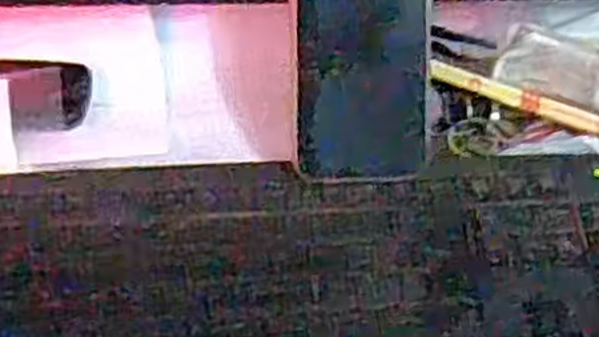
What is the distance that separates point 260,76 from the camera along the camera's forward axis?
1.882 ft

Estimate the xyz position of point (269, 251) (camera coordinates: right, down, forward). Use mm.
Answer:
(-15, 43, 498)

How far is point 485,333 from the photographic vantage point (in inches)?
18.43

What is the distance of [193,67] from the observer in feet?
1.881

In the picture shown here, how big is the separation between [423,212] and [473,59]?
130 mm

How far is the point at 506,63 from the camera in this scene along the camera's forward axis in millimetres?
555

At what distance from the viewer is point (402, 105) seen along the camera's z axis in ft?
1.692

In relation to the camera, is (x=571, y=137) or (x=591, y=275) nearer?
(x=591, y=275)

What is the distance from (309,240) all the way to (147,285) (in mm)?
85

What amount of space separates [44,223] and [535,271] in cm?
25.0

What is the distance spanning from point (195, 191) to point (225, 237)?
0.032 meters

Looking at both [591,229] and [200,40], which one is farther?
[200,40]

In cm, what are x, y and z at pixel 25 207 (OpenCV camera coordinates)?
(-13.6, 1.9, 48.7)

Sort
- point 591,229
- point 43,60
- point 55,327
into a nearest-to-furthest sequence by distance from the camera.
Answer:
point 55,327 < point 591,229 < point 43,60

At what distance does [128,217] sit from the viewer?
0.497m

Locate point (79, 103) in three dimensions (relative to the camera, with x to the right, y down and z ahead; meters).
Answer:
(-0.125, -0.037, 0.552)

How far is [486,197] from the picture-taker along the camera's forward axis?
0.519m

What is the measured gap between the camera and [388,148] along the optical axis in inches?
20.38

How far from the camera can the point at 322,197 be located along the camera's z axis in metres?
0.514

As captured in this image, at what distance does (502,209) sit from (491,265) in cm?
3.7

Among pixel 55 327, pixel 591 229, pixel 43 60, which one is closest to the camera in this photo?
pixel 55 327

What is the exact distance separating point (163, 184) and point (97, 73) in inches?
3.73

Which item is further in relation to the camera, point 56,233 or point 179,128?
point 179,128
